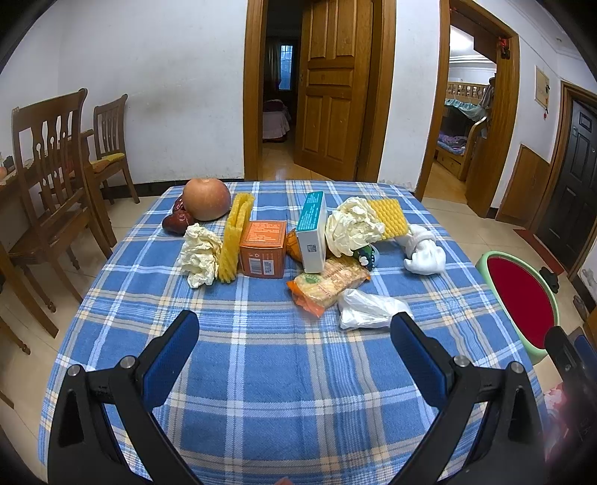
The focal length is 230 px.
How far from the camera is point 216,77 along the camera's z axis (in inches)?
45.10

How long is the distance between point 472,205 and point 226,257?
8.482 ft

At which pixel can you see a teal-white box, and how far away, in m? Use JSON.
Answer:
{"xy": [313, 233], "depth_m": 0.200}

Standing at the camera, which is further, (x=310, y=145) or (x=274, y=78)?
(x=274, y=78)

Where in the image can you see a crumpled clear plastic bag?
[368, 309]

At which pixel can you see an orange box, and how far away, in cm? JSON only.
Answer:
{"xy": [263, 253], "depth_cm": 22.9}

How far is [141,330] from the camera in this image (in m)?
0.180

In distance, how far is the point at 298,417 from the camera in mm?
135

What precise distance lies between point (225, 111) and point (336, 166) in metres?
1.067

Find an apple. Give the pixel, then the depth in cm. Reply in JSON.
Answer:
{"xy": [207, 199], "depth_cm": 31.1}

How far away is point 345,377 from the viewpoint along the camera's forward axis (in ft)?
0.534

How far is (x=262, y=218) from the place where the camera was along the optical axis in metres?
0.350

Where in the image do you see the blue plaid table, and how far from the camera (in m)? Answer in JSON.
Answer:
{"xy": [261, 358], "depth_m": 0.175}

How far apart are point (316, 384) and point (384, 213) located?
0.699 feet

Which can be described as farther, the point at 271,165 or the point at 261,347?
the point at 271,165

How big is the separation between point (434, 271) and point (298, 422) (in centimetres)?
22.7

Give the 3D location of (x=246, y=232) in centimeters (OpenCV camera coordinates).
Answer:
(-5.4, -1.6, 24.4)

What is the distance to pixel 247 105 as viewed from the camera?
1.282 meters

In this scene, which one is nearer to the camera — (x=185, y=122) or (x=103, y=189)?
(x=185, y=122)

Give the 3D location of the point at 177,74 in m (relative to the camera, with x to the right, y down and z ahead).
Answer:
(-0.813, -1.191, 1.084)

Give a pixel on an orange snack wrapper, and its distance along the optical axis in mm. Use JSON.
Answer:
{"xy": [328, 285], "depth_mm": 218}

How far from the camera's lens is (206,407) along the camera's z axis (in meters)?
0.134

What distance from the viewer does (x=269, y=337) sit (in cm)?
19.3
